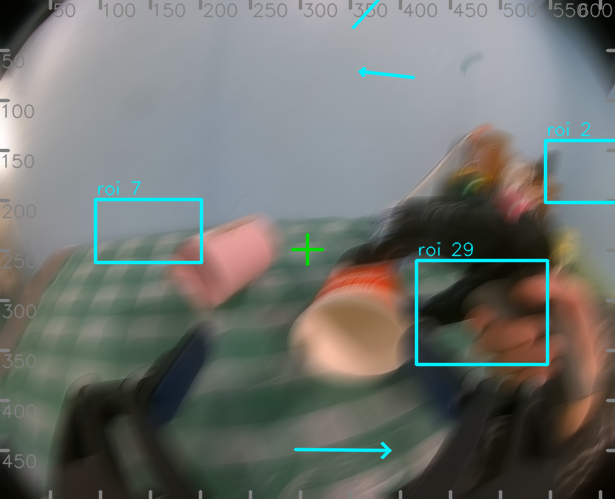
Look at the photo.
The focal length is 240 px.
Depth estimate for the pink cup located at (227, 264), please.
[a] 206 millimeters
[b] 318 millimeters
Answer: a
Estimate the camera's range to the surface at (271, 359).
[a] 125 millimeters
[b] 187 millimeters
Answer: b
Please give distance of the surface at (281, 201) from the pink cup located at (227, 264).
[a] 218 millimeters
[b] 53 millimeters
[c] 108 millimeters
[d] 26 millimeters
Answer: a
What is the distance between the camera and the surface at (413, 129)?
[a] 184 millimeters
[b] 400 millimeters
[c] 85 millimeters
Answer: b
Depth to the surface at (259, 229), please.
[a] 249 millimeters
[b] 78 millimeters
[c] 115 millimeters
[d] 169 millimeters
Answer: a
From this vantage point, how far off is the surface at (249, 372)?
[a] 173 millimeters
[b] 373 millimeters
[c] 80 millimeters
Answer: a
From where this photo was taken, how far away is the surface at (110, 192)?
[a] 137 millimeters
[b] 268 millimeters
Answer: b
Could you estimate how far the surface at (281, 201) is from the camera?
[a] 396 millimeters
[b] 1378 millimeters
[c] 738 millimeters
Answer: a
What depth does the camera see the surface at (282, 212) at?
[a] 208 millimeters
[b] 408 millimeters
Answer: b
